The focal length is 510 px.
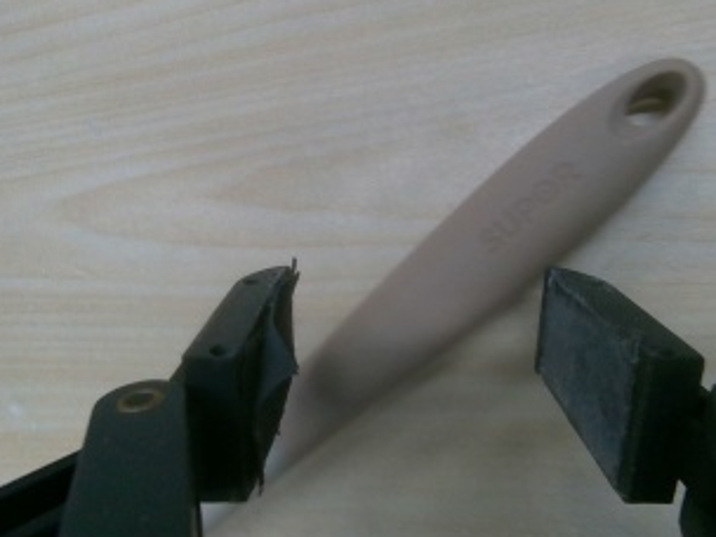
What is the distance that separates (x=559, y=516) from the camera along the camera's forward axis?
0.121 meters

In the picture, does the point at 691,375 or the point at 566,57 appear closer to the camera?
the point at 691,375

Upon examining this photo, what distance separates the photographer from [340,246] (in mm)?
135

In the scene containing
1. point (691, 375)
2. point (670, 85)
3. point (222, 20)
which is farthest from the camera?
point (222, 20)

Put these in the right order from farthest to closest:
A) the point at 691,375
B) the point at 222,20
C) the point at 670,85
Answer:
the point at 222,20 > the point at 670,85 > the point at 691,375

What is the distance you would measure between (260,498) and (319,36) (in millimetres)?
126

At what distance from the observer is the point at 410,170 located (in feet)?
0.425

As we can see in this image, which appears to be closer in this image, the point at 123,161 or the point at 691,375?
the point at 691,375

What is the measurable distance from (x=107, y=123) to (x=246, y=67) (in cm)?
4.7

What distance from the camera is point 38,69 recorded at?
6.24 inches

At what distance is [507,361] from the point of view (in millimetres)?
125

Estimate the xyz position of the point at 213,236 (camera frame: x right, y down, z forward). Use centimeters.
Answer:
(-4.0, -0.9, 14.4)

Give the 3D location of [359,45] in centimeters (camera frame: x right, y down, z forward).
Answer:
(0.0, -5.8, 13.3)

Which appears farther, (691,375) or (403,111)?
(403,111)

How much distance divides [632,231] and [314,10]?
97 mm

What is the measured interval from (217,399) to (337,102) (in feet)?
0.294

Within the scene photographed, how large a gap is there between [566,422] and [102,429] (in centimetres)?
10.1

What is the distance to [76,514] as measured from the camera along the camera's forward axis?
0.169ft

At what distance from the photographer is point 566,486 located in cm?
12.1

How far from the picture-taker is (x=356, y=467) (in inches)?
5.27

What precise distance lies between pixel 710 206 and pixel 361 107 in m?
0.085

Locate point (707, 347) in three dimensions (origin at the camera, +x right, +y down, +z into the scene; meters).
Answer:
(0.078, 0.018, 0.112)

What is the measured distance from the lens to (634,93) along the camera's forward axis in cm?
11.2
